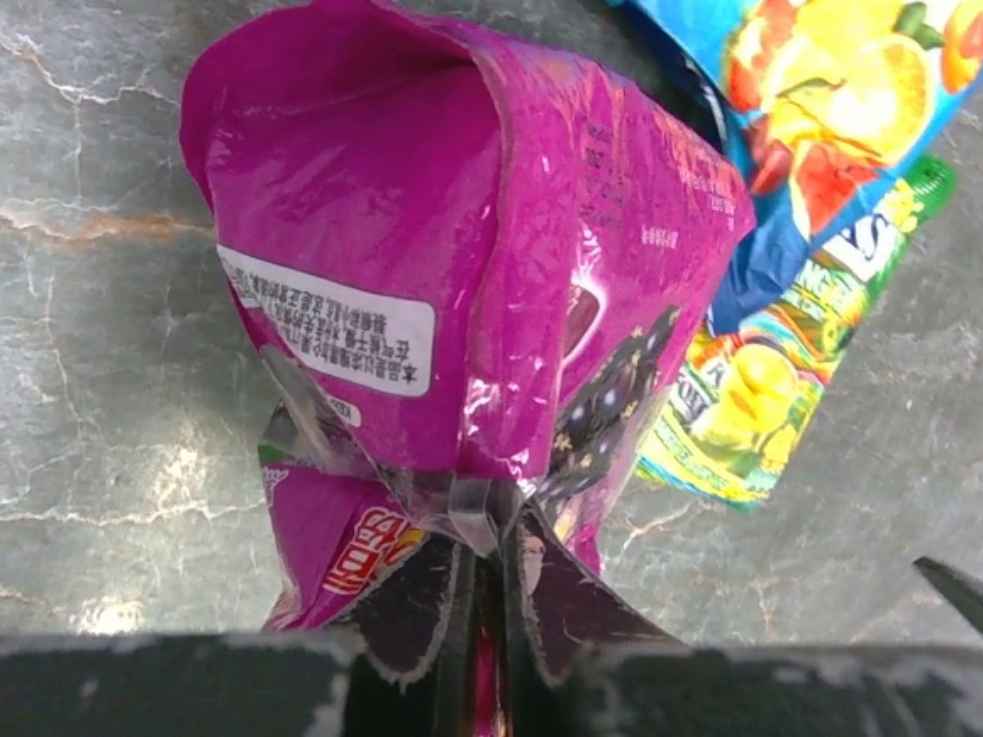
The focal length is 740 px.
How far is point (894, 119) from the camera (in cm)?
21.5
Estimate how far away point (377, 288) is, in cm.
10.8
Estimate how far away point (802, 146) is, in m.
0.217
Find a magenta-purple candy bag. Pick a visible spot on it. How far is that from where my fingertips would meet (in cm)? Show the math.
Where the fingertips would meet: at (491, 496), depth ~ 14.9 cm
Magenta-purple candy bag: at (482, 219), depth ~ 10.1 cm
Ahead = object depth - fingertip depth = 10.1 - 14.9 = -4.8 cm
Right of the fingertips ~ -0.1 cm
Down from the fingertips ~ -4.4 cm
Straight-line distance = sqrt(ahead**2 + right**2 + down**2) = sqrt((-4.8)**2 + (-0.1)**2 + (-4.4)**2) = 6.5 cm
